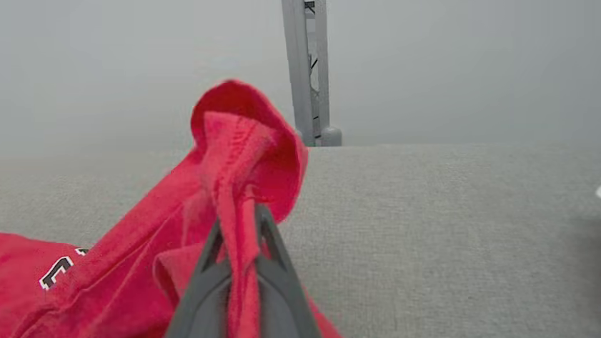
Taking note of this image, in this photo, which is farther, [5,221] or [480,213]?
[5,221]

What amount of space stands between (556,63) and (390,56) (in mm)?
241

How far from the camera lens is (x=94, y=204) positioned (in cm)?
34.4

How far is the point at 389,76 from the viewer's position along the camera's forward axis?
642mm

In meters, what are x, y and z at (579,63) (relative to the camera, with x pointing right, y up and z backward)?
(0.412, 0.157, -0.594)

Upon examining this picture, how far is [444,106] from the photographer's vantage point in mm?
658

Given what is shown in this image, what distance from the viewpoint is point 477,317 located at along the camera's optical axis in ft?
0.737

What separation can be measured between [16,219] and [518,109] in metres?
0.747

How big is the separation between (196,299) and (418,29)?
0.611 metres

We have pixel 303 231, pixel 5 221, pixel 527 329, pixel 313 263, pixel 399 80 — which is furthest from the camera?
pixel 399 80

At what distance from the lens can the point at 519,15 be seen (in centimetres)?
56.7

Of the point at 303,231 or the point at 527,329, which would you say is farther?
the point at 303,231

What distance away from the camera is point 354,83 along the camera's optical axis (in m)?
0.657

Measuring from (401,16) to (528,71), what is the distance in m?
0.216

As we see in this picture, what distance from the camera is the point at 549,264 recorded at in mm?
256

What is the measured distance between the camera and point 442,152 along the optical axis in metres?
0.390

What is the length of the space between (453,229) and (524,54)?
439 mm

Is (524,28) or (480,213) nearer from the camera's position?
(480,213)

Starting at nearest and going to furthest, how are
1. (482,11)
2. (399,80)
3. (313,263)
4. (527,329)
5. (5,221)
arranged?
(527,329), (313,263), (5,221), (482,11), (399,80)

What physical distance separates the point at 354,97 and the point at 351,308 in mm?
496

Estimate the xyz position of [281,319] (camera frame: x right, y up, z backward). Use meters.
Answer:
(-0.004, -0.029, -0.067)

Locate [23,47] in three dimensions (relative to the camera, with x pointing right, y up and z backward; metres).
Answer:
(-0.585, 0.263, -0.667)

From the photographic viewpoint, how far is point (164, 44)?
2.100 feet
